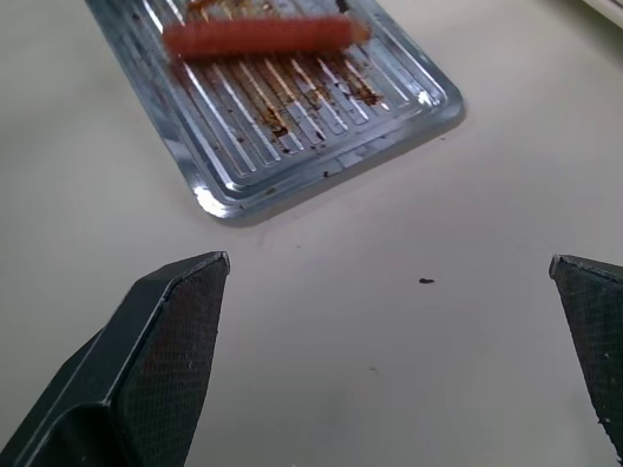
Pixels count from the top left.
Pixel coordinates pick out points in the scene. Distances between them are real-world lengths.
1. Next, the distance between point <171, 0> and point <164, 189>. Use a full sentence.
The distance of point <171, 0> from point <164, 189> is about 12.2 centimeters.
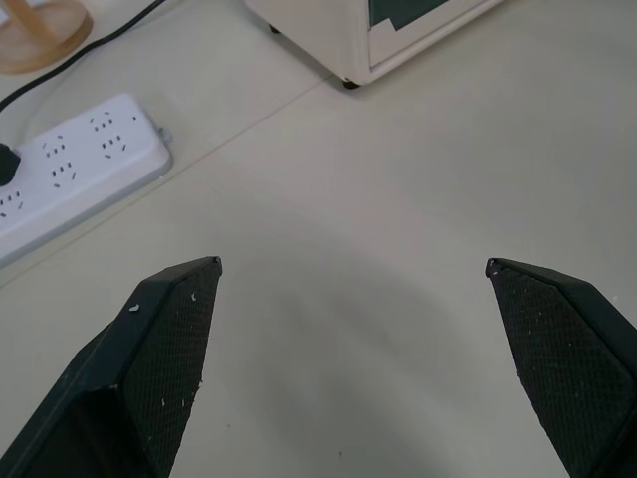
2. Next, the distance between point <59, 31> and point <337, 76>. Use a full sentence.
The distance of point <59, 31> from point <337, 76> is about 33.5 centimeters.
